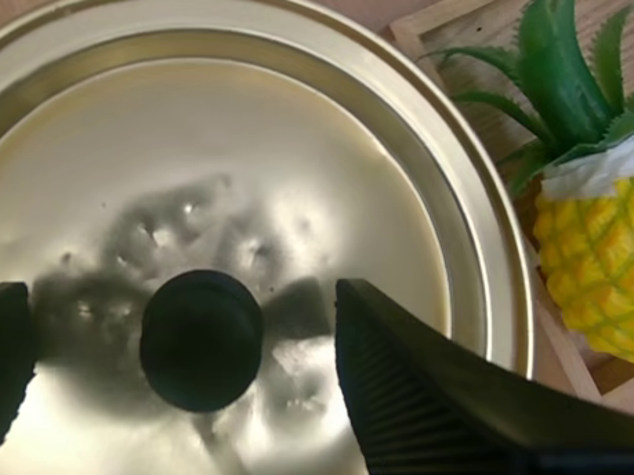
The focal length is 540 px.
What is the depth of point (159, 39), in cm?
13.5
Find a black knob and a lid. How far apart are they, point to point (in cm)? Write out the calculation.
Black knob: at (200, 341), depth ≈ 10.3 cm
Lid: at (205, 142), depth ≈ 13.5 cm
Difference across the image ≈ 4.0 cm
Depth difference = 13.5 - 10.3 = 3.2 cm
Distance = sqrt(difference across the image^2 + depth difference^2) = sqrt(4.0^2 + 3.2^2) = 5.1 cm
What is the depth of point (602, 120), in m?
0.167
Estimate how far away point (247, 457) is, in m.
0.125
